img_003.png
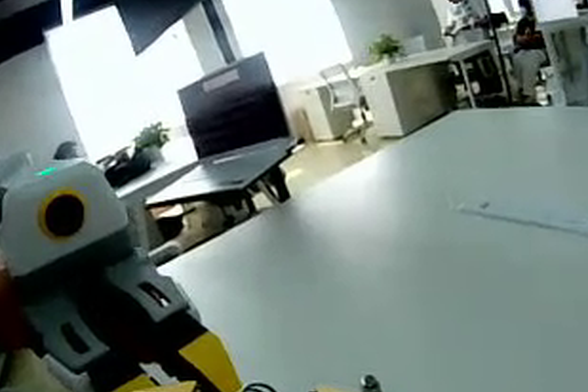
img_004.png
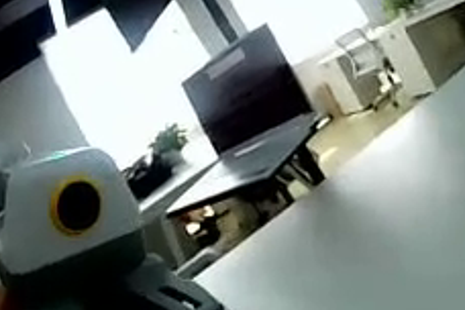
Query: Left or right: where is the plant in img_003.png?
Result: left
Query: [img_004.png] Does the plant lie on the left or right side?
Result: right
